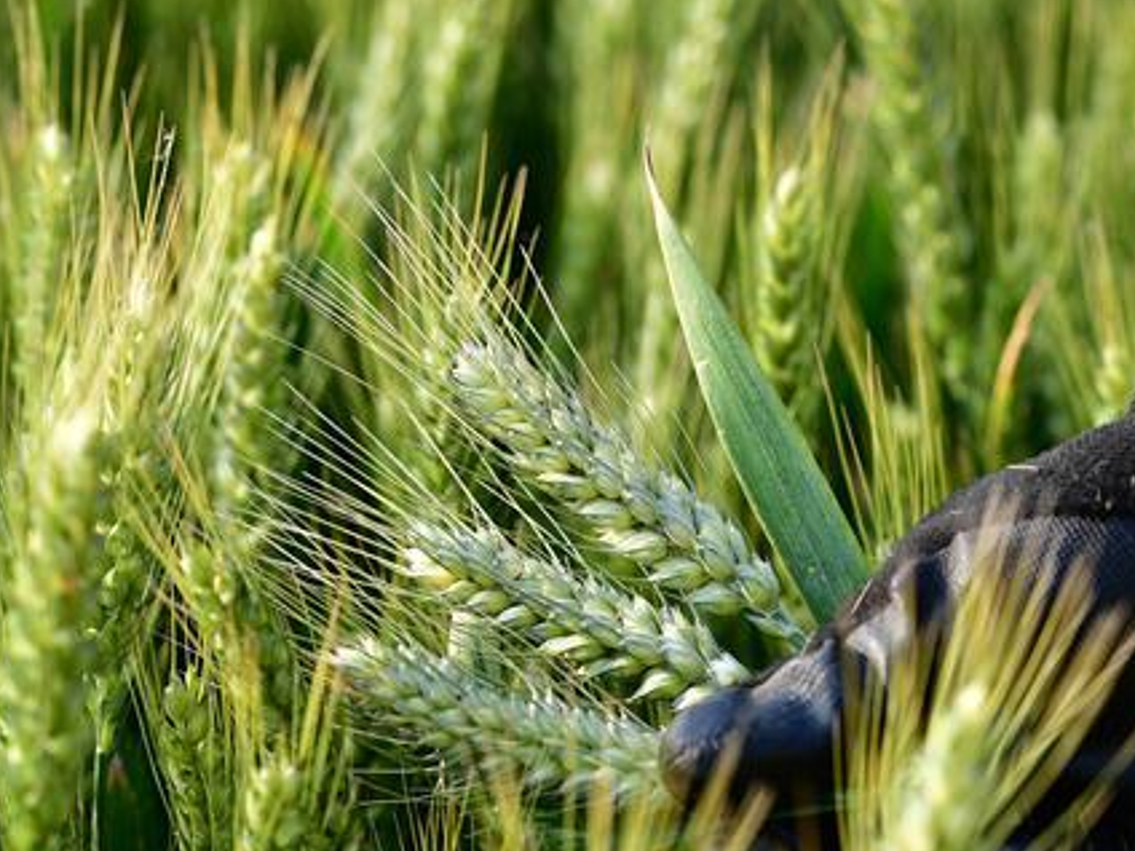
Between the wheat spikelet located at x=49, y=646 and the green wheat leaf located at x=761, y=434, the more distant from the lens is the green wheat leaf.
